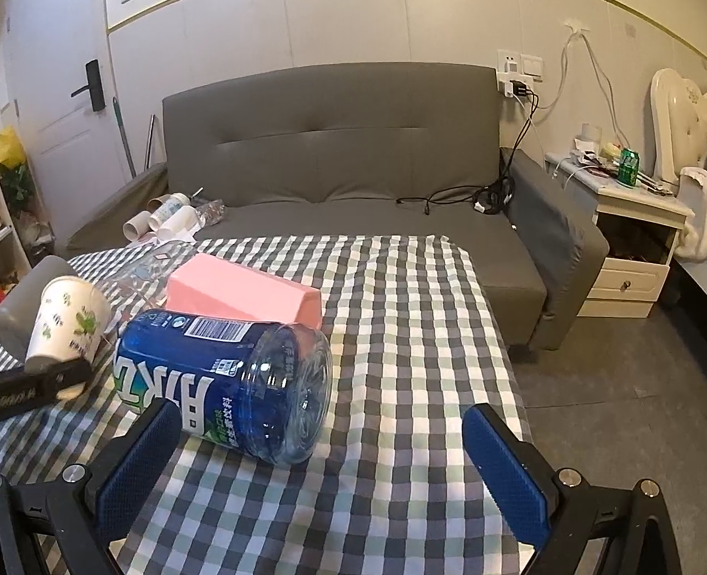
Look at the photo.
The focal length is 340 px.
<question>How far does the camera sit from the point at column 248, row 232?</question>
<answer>88.4 cm</answer>
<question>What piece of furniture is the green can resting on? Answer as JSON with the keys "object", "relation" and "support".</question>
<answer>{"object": "green can", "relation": "on", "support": "white side table"}</answer>
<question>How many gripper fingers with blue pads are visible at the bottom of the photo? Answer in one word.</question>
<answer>Two</answer>
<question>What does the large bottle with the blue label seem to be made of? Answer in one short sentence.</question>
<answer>It seems to be made of clear plastic.</answer>
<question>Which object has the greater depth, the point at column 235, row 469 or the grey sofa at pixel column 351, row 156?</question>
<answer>the grey sofa at pixel column 351, row 156</answer>
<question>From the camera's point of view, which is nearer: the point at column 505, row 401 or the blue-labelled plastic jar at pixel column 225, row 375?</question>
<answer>the blue-labelled plastic jar at pixel column 225, row 375</answer>
